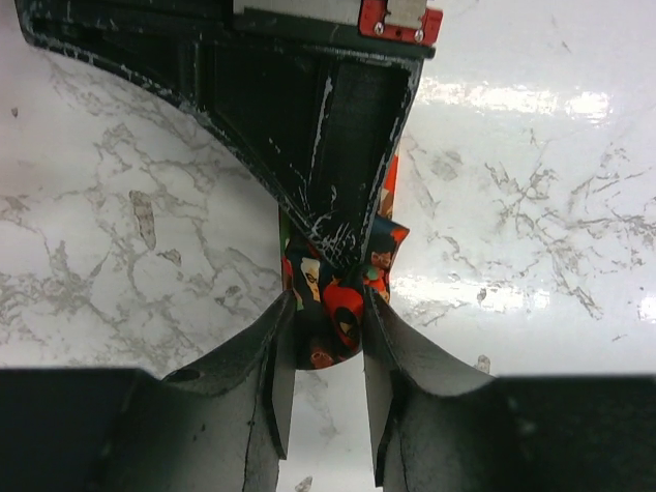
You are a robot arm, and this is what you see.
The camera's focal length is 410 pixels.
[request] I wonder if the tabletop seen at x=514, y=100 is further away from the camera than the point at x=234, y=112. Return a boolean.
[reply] True
